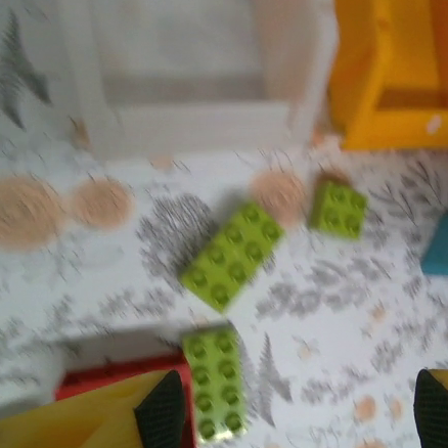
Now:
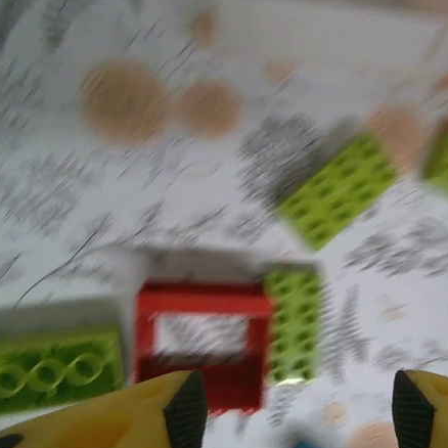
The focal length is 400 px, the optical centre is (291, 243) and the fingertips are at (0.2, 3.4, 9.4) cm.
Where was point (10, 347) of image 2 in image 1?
out of view
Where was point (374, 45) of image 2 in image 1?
[237, 132]
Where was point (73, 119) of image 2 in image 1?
out of view
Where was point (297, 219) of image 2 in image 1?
[199, 287]
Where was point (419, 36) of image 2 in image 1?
[276, 117]
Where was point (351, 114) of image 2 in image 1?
[234, 186]
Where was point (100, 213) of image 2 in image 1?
[8, 318]
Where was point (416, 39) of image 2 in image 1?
[274, 120]
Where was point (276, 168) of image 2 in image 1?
[173, 244]
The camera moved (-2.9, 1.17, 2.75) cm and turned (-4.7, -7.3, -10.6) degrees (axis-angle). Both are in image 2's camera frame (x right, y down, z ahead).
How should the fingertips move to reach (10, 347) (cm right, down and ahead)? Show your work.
In image 1: out of view, so can't triangulate
Depth by eye ≈ 17.7 cm
Right of the camera ≈ -12.6 cm
Down from the camera ≈ 4.7 cm
Offset = (right, down, depth) - fingertips = (-12.6, 4.7, 17.7) - (0.2, 3.4, 9.4) = (-12.8, 1.3, 8.3) cm
Between the fingers? no
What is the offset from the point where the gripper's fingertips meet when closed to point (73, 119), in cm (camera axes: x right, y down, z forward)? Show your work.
In image 1: out of view, so can't triangulate
Depth by eye ≈ 19.1 cm
Right of the camera ≈ -10.6 cm
Down from the camera ≈ -6.0 cm
Offset = (right, down, depth) - fingertips = (-10.6, -6.0, 19.1) - (0.2, 3.4, 9.4) = (-10.8, -9.4, 9.7) cm
Between the fingers? no
